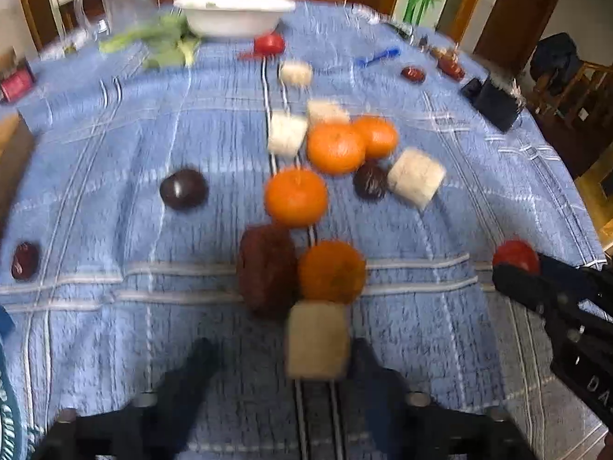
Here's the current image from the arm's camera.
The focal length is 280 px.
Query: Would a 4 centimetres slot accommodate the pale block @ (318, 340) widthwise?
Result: Yes
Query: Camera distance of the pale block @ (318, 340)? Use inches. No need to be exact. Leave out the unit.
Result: 4
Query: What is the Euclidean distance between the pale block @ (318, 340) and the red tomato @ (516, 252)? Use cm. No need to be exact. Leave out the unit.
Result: 12
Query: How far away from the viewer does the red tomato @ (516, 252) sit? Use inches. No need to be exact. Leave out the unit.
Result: 5
